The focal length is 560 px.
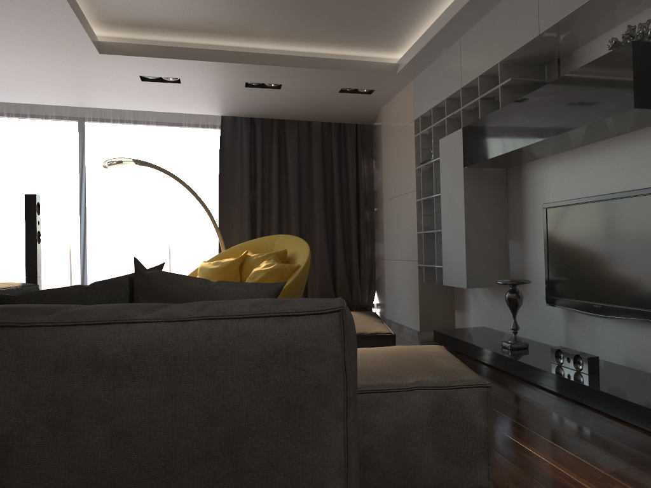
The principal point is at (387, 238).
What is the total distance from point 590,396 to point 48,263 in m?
6.25

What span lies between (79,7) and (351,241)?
430 centimetres

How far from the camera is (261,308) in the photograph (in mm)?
1499

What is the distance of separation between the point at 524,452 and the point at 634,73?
1.78 meters

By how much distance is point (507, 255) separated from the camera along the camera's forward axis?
455cm

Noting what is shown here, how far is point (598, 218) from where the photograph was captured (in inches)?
128

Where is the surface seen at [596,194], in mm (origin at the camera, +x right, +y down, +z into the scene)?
(1302, -272, 3485)

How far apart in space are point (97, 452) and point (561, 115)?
2761mm

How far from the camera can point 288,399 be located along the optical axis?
1434 millimetres

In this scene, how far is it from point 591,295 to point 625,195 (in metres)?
0.65

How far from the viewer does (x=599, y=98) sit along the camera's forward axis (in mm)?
2853

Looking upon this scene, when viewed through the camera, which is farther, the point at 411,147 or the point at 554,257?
the point at 411,147

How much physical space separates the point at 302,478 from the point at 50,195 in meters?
6.40

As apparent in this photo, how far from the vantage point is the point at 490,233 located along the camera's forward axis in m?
4.51

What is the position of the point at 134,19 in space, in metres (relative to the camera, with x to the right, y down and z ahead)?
(-1.99, -1.73, 4.42)

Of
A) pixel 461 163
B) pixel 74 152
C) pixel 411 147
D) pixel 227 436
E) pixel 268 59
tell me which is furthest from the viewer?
pixel 74 152

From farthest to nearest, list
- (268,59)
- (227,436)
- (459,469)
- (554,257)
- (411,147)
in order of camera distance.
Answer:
(411,147)
(268,59)
(554,257)
(459,469)
(227,436)

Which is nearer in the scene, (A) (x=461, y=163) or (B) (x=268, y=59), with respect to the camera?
(A) (x=461, y=163)

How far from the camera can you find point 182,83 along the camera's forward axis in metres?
5.50

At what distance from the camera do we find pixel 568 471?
2043 mm

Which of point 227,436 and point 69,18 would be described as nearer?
point 227,436

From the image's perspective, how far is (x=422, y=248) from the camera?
5543mm

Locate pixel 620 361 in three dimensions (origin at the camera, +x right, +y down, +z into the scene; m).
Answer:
(1.38, 0.72, 3.30)
